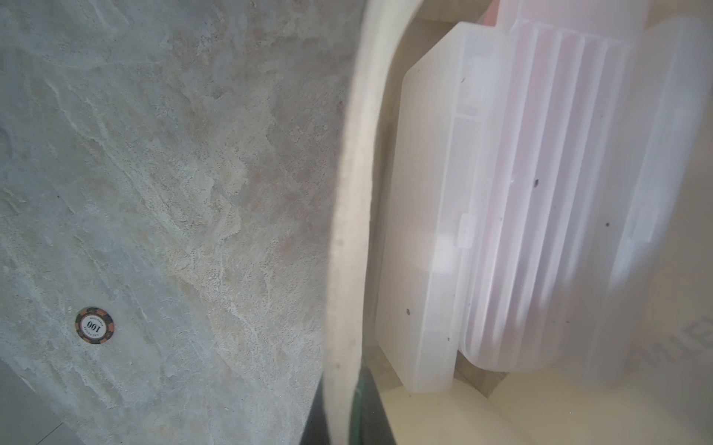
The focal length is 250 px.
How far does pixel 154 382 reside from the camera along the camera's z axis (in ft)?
0.938

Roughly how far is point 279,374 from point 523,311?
260 millimetres

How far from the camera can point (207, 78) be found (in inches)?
9.53

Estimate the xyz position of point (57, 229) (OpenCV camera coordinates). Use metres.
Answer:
(-0.299, -0.005, 0.256)

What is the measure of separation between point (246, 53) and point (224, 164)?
10.2cm

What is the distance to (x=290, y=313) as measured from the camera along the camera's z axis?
282 millimetres

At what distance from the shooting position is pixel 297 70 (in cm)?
24.5

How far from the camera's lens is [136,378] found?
284mm

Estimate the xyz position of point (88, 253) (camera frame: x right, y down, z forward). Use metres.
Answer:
(-0.272, 0.019, 0.261)

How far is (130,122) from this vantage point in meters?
0.245

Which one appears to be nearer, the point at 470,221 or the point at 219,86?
the point at 470,221

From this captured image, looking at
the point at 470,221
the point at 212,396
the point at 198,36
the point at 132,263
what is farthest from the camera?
the point at 212,396

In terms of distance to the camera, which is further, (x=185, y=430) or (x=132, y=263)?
(x=185, y=430)

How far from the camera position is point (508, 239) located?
0.411 feet

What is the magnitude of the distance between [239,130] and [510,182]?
23.9cm

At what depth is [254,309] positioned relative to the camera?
0.915 ft

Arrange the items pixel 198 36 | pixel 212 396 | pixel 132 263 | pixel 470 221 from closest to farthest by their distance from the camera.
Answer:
1. pixel 470 221
2. pixel 198 36
3. pixel 132 263
4. pixel 212 396

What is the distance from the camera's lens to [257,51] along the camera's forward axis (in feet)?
0.789

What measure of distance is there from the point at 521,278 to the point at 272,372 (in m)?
0.272

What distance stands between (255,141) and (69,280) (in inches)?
9.57

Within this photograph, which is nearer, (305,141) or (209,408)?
(305,141)

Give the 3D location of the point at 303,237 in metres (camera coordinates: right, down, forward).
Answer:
(-0.046, 0.005, 0.270)

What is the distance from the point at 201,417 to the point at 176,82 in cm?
34.7
